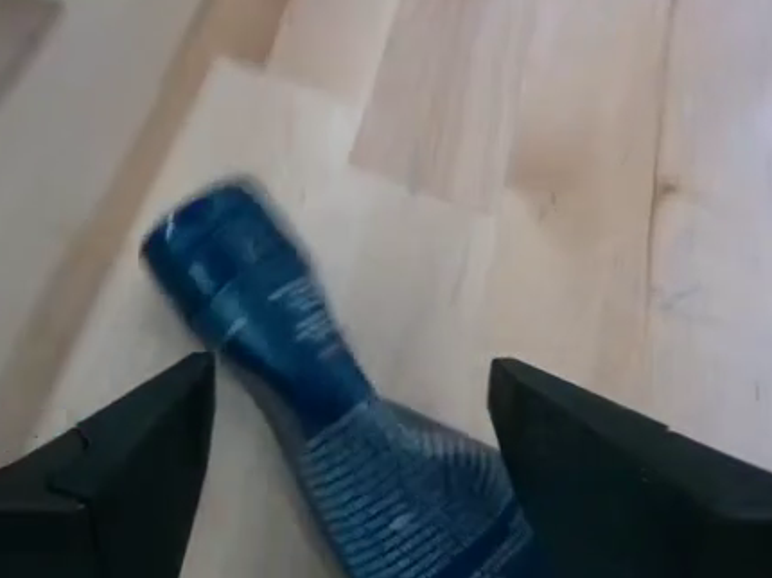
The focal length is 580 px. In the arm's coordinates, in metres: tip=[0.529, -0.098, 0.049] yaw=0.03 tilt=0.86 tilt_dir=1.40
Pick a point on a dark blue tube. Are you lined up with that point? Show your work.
Dark blue tube: pixel (268, 325)
Where the gripper would land, going straight down: (350, 383)
Gap right in the image ~ -0.017 m
Gap up in the image ~ 0.010 m
Image right, in the arm's axes = (cos(yaw), sin(yaw)) = (cos(0.03), sin(0.03)) = (1.000, 0.030)
Image up, in the arm's axes = (-sin(yaw), cos(yaw)) = (-0.030, 1.000)
Move = gap right * image right + gap up * image up = -0.017 * (1.000, 0.030) + 0.010 * (-0.030, 1.000) = (-0.017, 0.009) m
Target = tip + move = (0.529, -0.098) + (-0.017, 0.009) = (0.512, -0.089) m
Length of the move = sqrt((-0.017)**2 + 0.009**2) = 0.019 m
Lined up (within 0.02 m)? 0.019 < 0.02, so yes
